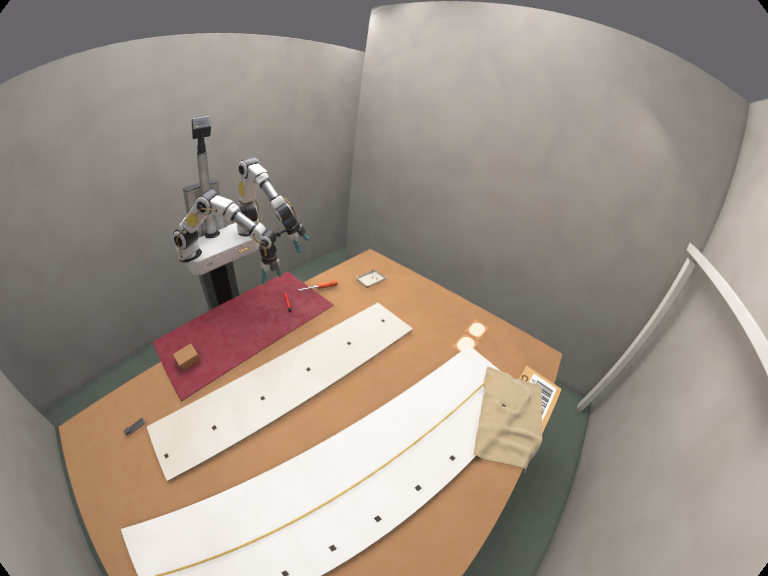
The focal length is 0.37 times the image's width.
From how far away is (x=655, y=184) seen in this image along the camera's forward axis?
1.059m

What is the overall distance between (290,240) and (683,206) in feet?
10.430

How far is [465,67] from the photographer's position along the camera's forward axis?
1486 millimetres

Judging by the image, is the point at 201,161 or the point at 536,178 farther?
the point at 536,178

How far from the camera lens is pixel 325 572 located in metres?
0.490

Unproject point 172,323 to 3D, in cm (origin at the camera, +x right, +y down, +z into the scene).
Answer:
(-176.5, 29.6, 190.7)

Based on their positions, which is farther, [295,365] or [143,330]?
[143,330]

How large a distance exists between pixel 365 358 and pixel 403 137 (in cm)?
175.3

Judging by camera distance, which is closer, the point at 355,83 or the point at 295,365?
the point at 295,365

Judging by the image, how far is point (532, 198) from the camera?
1651mm

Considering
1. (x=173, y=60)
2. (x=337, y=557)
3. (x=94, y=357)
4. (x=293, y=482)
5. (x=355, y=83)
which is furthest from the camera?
(x=355, y=83)

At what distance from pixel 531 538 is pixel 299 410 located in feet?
5.095

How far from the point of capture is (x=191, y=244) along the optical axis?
44.42 inches

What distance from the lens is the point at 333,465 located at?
2.549 ft

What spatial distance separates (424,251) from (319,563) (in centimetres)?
224.8

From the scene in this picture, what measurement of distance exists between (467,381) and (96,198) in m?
2.313

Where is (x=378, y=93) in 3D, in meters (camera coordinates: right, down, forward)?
(-0.046, -1.614, 1.981)

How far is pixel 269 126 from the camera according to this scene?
1845mm

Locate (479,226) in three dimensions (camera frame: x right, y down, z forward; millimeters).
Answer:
(707, -455, 1994)

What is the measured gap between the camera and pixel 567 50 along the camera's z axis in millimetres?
1028

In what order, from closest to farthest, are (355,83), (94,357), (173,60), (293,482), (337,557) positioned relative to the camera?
(337,557)
(293,482)
(173,60)
(94,357)
(355,83)

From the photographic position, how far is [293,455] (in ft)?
2.610

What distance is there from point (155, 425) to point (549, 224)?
2.347m
